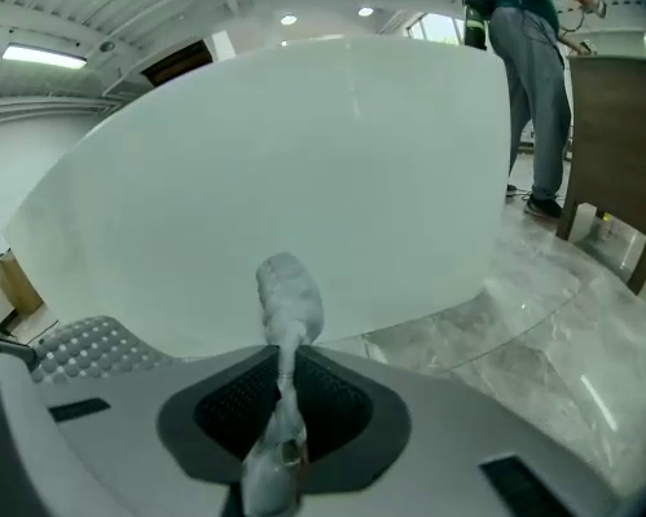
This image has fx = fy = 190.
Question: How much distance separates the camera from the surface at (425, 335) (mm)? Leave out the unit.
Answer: 443

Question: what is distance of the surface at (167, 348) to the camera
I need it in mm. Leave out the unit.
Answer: 445

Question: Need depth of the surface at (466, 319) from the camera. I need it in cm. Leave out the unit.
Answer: 44.5

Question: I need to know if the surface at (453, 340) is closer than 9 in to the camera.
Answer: no

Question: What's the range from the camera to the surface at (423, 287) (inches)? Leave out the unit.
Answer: 17.7

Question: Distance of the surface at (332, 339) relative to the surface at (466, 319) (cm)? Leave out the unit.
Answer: 34.8

